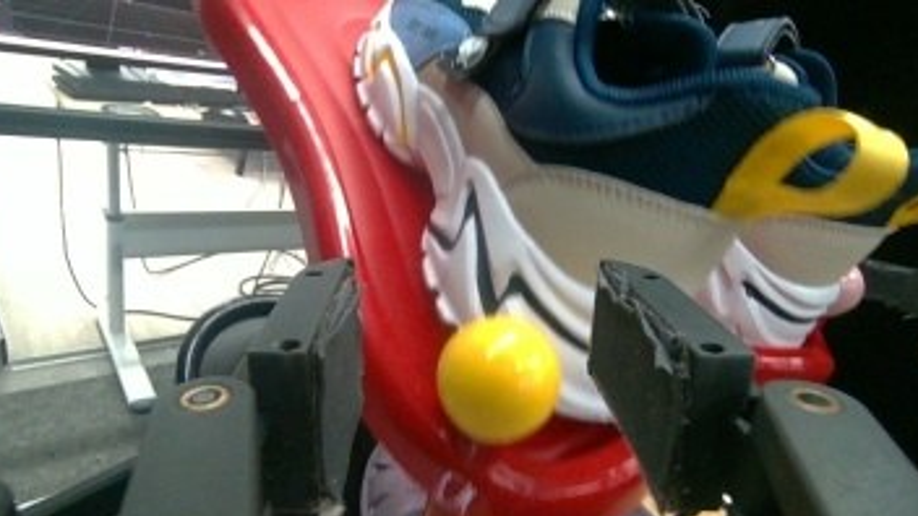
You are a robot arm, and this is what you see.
is the yellow ball narrow enough for a gripper opening of 1 cm? (yes/no)
Answer: no
what's the camera-frame offset from the yellow ball at 499,363 to the sneaker at 595,123 (left/right, up/down, forward/back)? [centimetres] Round it. Use signs: + is left and up and forward.
Answer: [-3, 6, 1]
Judging by depth from the camera, is the sandal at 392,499 closer or farther than the sneaker?
Answer: farther
